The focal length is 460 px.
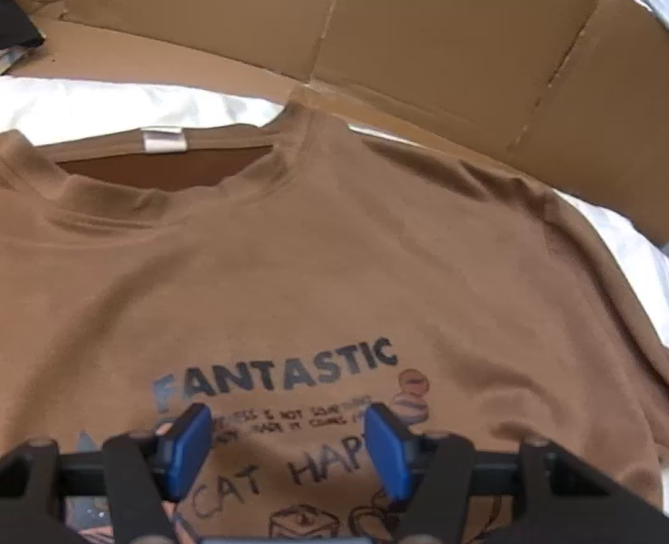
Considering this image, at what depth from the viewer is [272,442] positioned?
0.17m

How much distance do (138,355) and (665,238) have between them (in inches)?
21.20

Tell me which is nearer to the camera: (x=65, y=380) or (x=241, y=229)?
(x=65, y=380)

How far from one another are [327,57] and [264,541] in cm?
42.2

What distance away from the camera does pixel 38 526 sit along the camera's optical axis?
5.1 centimetres

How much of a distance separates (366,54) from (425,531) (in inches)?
16.15

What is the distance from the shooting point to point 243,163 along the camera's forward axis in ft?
0.91

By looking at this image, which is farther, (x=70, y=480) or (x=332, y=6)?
(x=332, y=6)

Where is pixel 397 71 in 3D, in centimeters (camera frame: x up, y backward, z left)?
(18.7, -39.7, -6.2)

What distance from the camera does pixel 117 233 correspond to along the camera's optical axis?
21.1 cm

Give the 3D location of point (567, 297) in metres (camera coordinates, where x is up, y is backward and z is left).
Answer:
(-0.016, -0.305, -0.172)

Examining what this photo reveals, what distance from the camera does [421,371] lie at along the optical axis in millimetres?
223

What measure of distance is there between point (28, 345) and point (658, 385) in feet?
1.33

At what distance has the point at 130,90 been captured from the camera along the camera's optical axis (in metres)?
0.30

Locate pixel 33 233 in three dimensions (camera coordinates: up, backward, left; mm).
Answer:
(22, -197, 152)

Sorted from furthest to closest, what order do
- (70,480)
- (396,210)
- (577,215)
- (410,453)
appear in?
(577,215) > (396,210) > (410,453) > (70,480)

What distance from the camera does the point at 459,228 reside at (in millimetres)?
309

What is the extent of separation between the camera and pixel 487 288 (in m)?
0.28

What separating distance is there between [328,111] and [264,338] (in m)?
0.26

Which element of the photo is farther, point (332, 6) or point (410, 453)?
point (332, 6)

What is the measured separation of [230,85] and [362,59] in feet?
0.41

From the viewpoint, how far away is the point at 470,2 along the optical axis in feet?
1.09

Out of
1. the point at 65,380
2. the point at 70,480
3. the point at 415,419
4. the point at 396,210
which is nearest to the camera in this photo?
the point at 70,480
